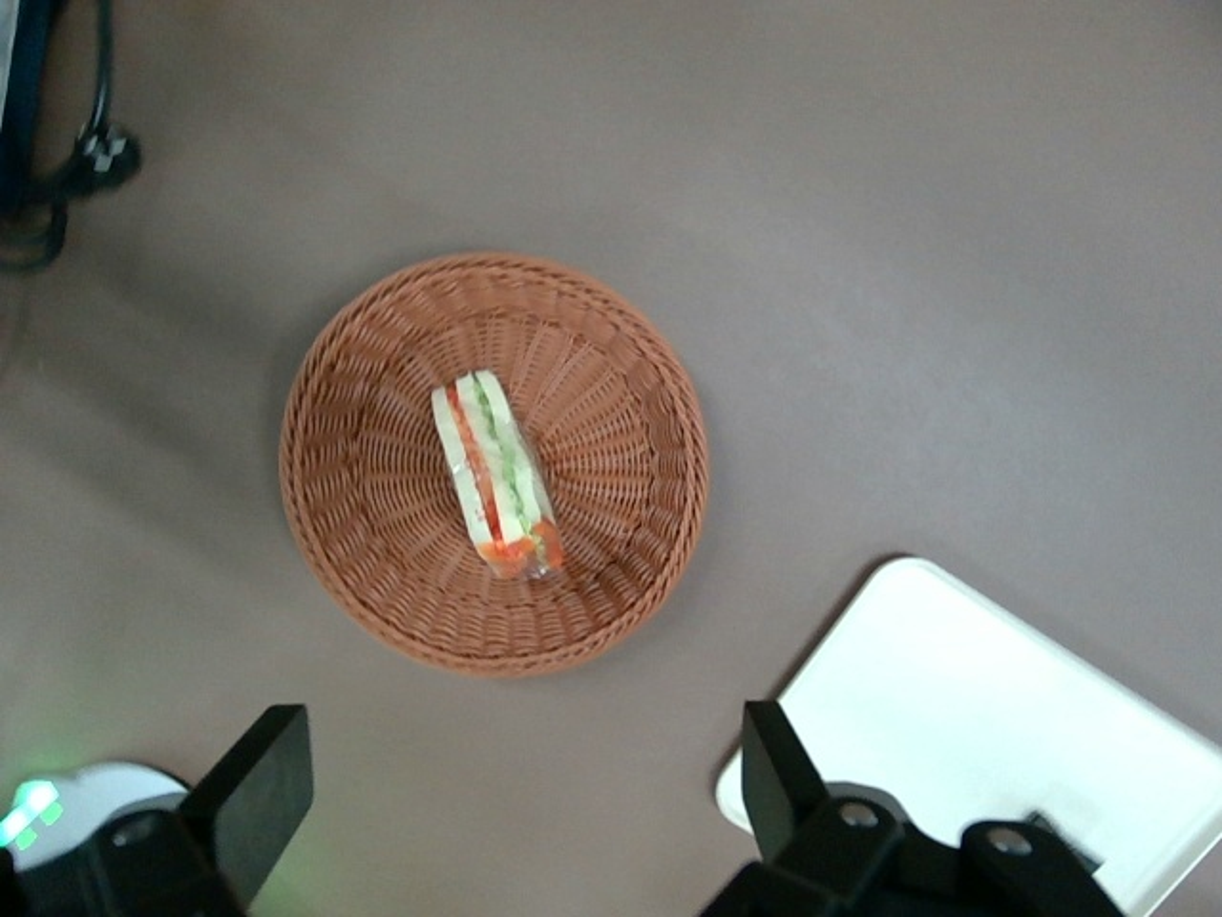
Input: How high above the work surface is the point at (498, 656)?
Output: 0.055 m
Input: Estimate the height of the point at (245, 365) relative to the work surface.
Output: 0.000 m
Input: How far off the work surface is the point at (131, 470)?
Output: 0.000 m
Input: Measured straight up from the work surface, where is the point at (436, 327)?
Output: 0.015 m
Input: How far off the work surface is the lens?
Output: 0.548 m
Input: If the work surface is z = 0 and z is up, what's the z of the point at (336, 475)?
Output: 0.029 m
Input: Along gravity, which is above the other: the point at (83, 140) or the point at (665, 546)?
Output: The point at (665, 546)
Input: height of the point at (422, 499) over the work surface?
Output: 0.017 m
